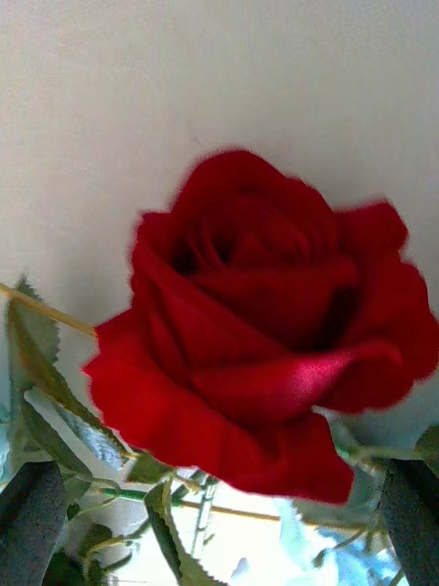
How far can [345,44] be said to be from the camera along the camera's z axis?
3.88 inches

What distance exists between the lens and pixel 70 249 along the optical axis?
0.141 metres

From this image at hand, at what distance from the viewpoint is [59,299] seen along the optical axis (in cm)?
15.3

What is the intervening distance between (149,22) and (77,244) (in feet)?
0.256

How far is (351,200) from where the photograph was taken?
0.117 metres

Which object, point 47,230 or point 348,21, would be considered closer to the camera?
point 348,21

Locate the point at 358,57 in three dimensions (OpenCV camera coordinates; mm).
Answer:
(40, -66, 99)

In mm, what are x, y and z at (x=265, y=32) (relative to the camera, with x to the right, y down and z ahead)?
(14, -74, 100)

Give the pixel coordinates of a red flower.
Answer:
[265,320]

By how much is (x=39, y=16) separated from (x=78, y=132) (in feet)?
0.106

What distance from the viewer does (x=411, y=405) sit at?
152mm

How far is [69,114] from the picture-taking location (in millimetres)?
118

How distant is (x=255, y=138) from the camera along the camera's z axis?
0.113 meters

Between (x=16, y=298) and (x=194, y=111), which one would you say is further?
(x=16, y=298)

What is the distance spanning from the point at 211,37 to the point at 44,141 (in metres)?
0.065

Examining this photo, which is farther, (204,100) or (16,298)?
(16,298)

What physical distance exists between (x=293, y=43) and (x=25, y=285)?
0.133 m

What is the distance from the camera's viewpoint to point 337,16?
0.315 ft
